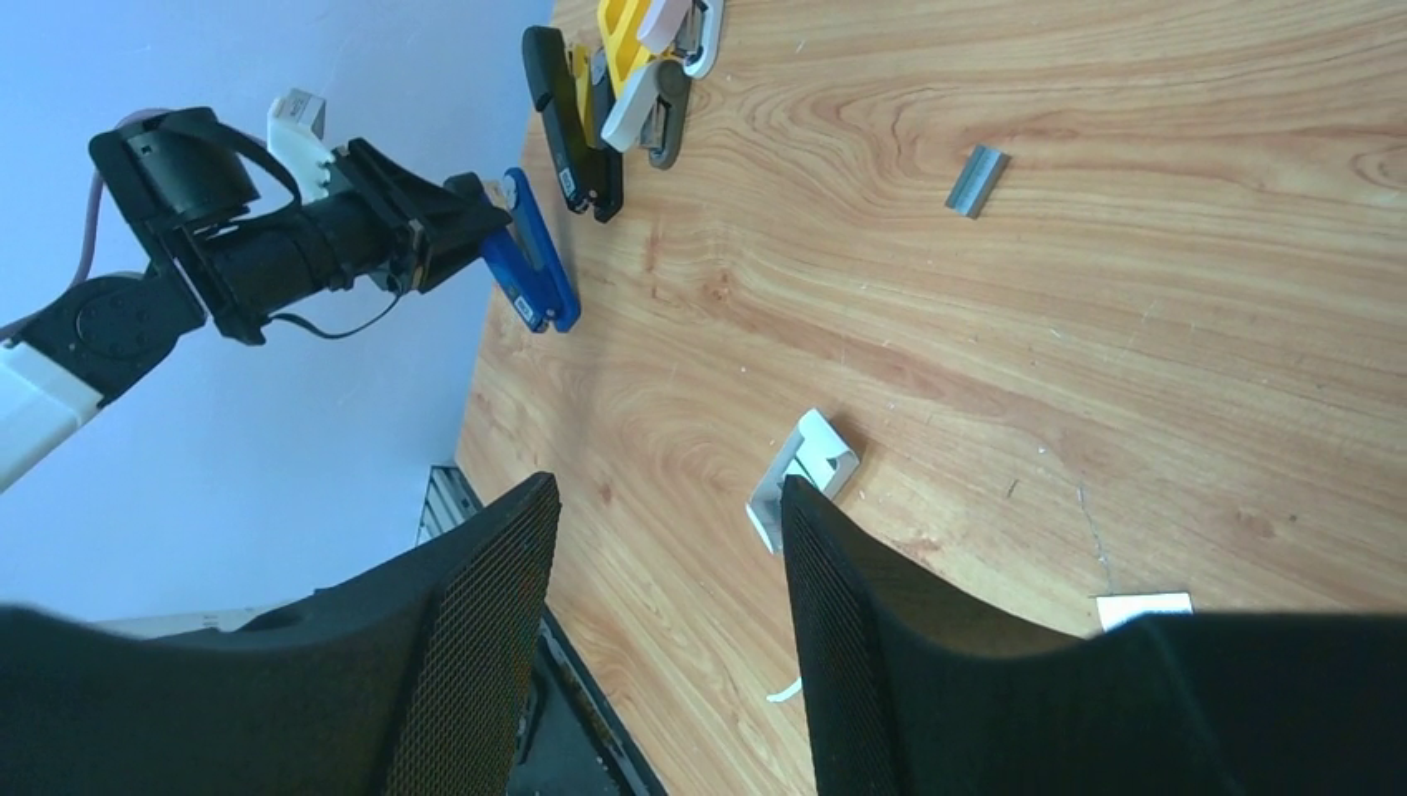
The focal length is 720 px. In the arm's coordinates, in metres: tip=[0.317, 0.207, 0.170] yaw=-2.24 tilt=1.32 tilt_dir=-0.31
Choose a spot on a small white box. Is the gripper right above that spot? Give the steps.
Small white box: at (818, 456)
Where the gripper would land: (1057, 527)
Error right in the picture ≈ -0.099 m
Error up in the picture ≈ 0.038 m
Picture right, in the arm's axes = (cos(yaw), sin(yaw)) = (cos(-2.24), sin(-2.24)) = (-0.620, -0.784)
Picture up, in the arm's axes = (-sin(yaw), cos(yaw)) = (0.784, -0.620)
Move = error right × picture right + error up × picture up = -0.099 × (-0.620, -0.784) + 0.038 × (0.784, -0.620) = (0.091, 0.054) m
Goal = tip + move = (0.317, 0.207) + (0.091, 0.054) = (0.408, 0.261) m
Length of the move = √(0.091² + 0.054²) = 0.106 m
Lined up (within 0.02 m)? 0.106 ≥ 0.02, so no
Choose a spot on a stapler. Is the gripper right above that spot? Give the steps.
Stapler: at (588, 166)
Where the gripper would land: (1057, 527)
Error right in the picture ≈ -0.298 m
Error up in the picture ≈ 0.281 m
Picture right, in the arm's axes = (cos(yaw), sin(yaw)) = (cos(-2.24), sin(-2.24)) = (-0.620, -0.784)
Picture up, in the arm's axes = (-sin(yaw), cos(yaw)) = (0.784, -0.620)
Move = error right × picture right + error up × picture up = -0.298 × (-0.620, -0.784) + 0.281 × (0.784, -0.620) = (0.405, 0.059) m
Goal = tip + move = (0.317, 0.207) + (0.405, 0.059) = (0.722, 0.266) m
Length of the move = √(0.405² + 0.059²) = 0.409 m
Lined up (within 0.02 m)? 0.409 ≥ 0.02, so no
